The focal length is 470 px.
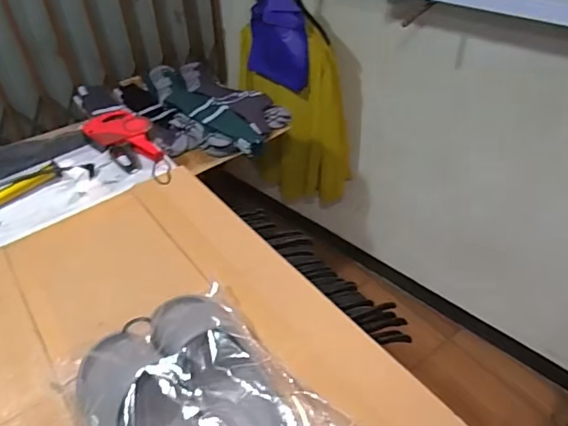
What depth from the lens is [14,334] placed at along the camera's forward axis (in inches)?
28.32

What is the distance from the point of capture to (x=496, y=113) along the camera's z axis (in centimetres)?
151.2

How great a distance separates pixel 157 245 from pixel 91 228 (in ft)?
0.529

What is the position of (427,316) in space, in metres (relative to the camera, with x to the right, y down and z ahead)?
(0.553, 0.397, 1.842)

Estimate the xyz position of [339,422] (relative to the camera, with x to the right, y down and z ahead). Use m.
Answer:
(0.065, 0.248, 0.568)

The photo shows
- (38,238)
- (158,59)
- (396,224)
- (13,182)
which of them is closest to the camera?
(38,238)

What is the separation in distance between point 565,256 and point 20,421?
1.513 m

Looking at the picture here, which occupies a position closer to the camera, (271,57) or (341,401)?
(341,401)

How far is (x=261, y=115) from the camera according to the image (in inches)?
53.28

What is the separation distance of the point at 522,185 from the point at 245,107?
36.50 inches

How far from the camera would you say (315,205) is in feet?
6.729

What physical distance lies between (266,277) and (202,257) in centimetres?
11.8

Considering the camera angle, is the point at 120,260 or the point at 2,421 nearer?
the point at 2,421

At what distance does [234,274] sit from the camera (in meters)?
0.776

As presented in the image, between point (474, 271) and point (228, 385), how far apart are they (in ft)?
4.456

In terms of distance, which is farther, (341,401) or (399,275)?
(399,275)

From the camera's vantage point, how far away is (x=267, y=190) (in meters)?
2.185

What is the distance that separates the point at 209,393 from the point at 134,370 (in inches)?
3.82

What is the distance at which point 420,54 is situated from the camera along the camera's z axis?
5.167 feet

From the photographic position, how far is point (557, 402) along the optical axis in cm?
154.8

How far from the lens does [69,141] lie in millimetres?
1263

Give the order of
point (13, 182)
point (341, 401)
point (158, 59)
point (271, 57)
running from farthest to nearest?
point (158, 59)
point (271, 57)
point (13, 182)
point (341, 401)

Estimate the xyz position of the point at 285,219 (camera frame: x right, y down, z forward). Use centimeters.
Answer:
(0.7, 3.0, 213.4)
